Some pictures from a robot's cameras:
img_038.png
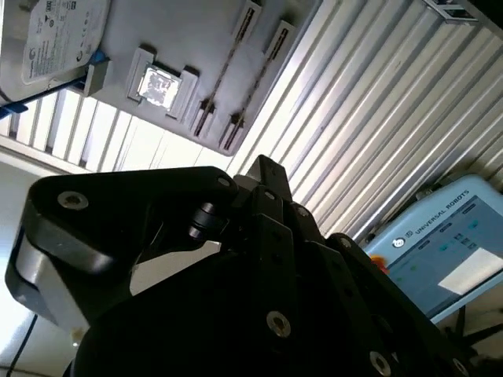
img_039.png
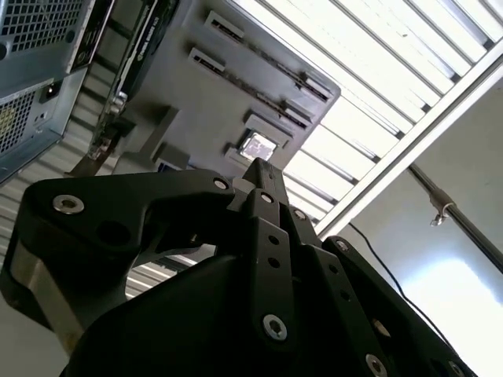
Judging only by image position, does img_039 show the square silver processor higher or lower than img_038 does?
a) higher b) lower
b
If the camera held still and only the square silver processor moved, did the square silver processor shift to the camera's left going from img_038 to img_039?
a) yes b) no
b
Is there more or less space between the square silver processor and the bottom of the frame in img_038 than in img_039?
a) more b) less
a
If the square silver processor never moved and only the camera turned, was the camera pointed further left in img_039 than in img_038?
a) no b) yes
b
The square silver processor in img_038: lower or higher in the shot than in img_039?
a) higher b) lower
a
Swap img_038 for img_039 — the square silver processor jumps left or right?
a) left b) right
b
